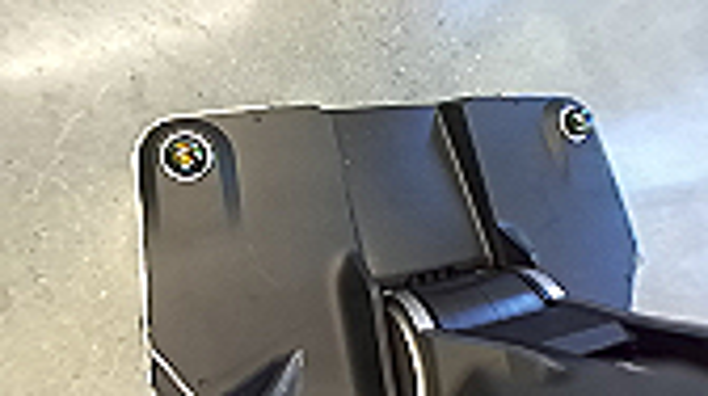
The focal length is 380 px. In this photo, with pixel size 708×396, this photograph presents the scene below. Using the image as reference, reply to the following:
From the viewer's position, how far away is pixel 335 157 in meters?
0.468

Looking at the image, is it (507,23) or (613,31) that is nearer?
(507,23)

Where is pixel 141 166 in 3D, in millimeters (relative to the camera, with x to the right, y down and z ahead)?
(-229, -34, 411)

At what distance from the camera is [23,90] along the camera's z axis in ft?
2.127

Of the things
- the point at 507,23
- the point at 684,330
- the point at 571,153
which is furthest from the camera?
the point at 507,23

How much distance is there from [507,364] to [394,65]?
0.717 metres

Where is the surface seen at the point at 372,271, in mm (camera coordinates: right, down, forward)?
(23, 89, 464)

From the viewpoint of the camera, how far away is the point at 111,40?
70.7 centimetres

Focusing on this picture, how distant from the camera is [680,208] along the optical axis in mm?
1069

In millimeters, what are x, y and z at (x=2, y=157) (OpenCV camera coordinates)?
(-582, -67, 632)

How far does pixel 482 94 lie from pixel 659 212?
0.623 m

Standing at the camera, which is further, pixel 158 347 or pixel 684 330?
pixel 158 347

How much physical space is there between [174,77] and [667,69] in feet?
4.302

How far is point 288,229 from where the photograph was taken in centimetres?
43.0

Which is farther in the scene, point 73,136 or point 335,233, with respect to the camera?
point 73,136

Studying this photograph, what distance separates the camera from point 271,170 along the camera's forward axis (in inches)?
17.52

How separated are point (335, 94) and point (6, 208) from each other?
612 mm

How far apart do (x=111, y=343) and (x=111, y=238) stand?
176 mm

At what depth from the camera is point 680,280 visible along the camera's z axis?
106.8 cm

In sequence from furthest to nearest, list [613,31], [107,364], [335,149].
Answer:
[613,31] → [107,364] → [335,149]

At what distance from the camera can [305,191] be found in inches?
17.61

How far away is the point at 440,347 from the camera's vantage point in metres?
0.329

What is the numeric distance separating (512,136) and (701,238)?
0.936 metres
